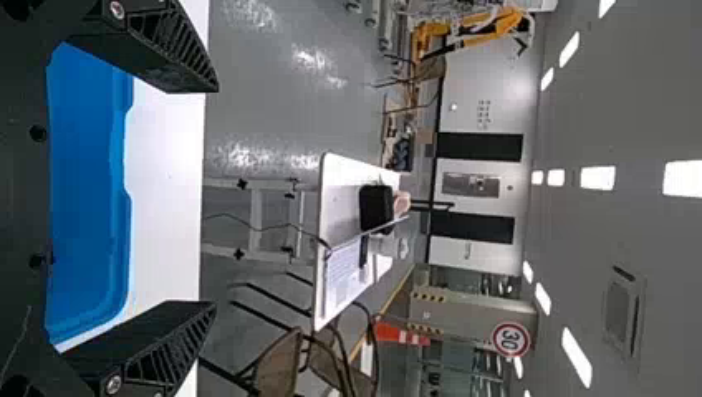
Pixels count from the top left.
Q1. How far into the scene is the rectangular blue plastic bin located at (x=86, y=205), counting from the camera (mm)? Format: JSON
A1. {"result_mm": 334}

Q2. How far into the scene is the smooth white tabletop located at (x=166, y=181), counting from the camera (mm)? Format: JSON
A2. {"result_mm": 478}

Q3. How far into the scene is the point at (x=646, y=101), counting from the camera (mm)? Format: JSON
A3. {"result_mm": 3491}

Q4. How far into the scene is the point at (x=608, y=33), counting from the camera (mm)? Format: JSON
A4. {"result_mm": 4701}

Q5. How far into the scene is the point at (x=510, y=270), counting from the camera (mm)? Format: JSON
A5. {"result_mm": 9151}

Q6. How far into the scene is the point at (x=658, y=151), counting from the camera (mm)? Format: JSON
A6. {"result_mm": 3195}

